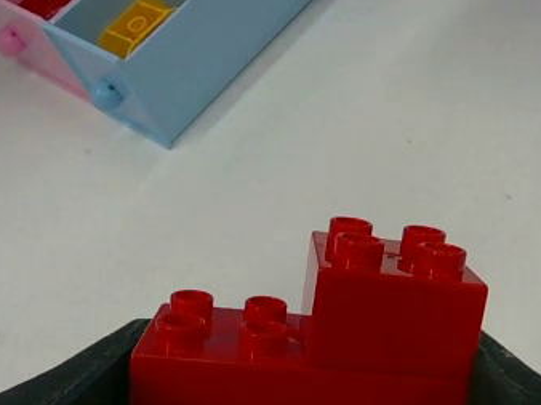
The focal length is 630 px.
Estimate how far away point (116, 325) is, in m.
0.341
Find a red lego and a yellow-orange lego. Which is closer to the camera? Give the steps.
Red lego: pixel (223, 380), depth: about 11.3 cm
Yellow-orange lego: pixel (149, 12), depth: about 40.5 cm
Comparison: 11.3 < 40.5
Closer to the camera: red lego
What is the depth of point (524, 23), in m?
0.396
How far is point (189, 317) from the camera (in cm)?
12.4
